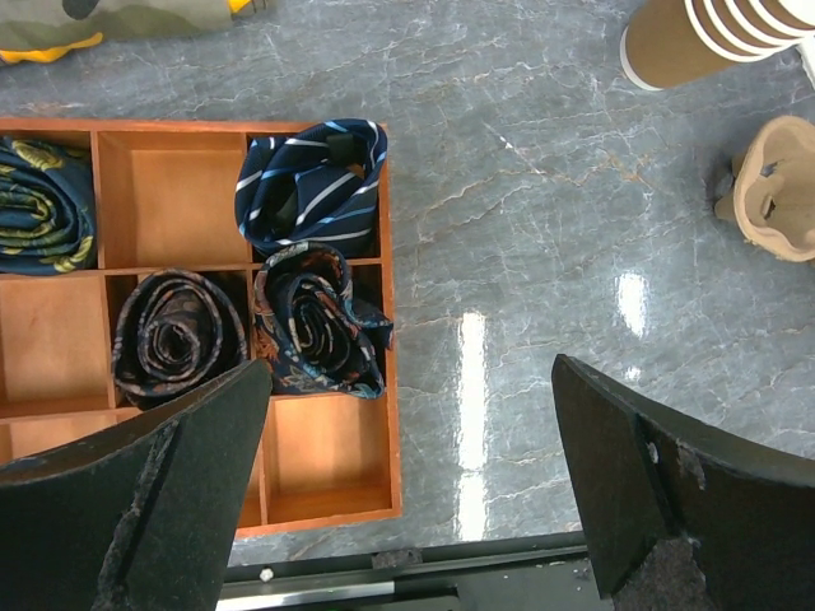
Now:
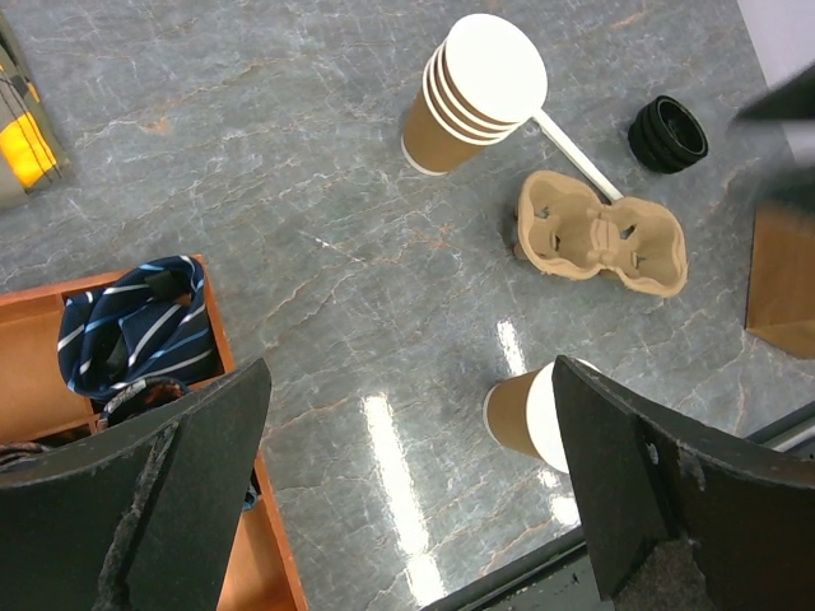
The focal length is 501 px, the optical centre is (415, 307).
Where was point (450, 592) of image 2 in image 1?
[529, 534]
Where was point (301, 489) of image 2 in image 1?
[418, 391]
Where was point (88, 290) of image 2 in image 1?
[271, 136]
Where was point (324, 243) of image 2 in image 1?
[507, 144]
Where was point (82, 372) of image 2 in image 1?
[251, 218]
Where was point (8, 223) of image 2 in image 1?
[207, 48]
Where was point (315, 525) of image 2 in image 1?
[422, 429]
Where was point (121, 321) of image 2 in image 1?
[297, 176]
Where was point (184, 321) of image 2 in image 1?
[358, 192]
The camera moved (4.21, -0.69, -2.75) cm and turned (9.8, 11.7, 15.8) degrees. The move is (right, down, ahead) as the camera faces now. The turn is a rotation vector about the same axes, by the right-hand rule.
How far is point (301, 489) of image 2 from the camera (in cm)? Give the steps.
Same point in image 1: (418, 391)
Lens distortion: small
With the camera's turn undone = (418, 391) rotated by (-9.8, -11.7, -15.8) degrees = (350, 494)
Parallax in x = 350 - 301 = 49 px
Pixels from centre = 350 - 415 = -65 px
Depth = (focal length · move right - pixels from centre · move ahead) / parallax = (501 · 4.21 - (-65) · (-2.75)) / 49 = (2109.21 - 178.75) / 49 = 1930.46 / 49 = 39.4 cm
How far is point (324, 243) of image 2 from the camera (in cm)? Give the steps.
Same point in image 1: (507, 144)
Lens distortion: small
With the camera's turn undone = (507, 144) rotated by (-9.8, -11.7, -15.8) degrees = (369, 231)
Parallax in x = 369 - 324 = 45 px
Pixels from centre = 369 - 415 = -46 px
Depth = (focal length · move right - pixels from centre · move ahead) / parallax = (501 · 4.21 - (-46) · (-2.75)) / 45 = (2109.21 - 126.5) / 45 = 1982.71 / 45 = 44.1 cm
